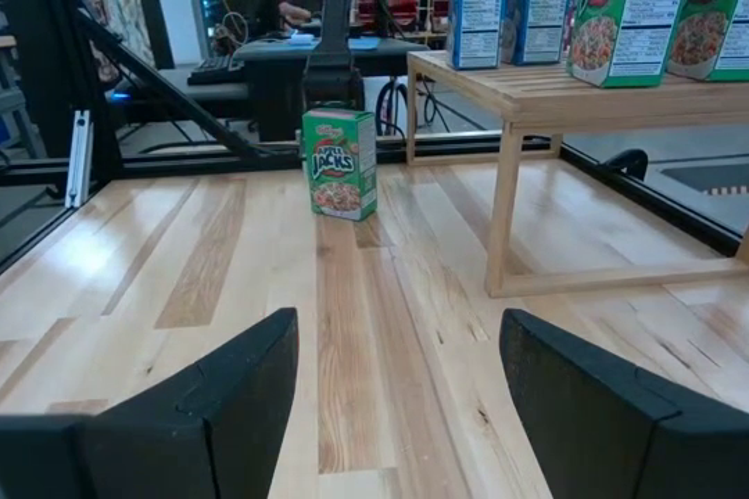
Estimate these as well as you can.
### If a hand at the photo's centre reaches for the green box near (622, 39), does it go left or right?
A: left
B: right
B

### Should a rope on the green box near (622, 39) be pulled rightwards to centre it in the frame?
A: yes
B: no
B

